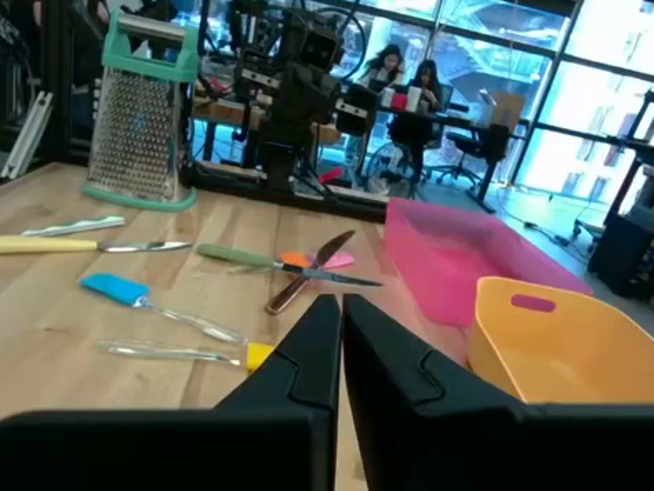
(1) With fingertips that can travel 300 millimeters in a straight line, would the gripper fail to reach the yellow-handled knife @ 6,244?
Options: No | Yes
Solution: Yes
(2) Is the gap between the gripper fingertips and the green-handled knife @ 207,250 at most 200 millimeters, measured in a straight line?
Options: No | Yes
Solution: No
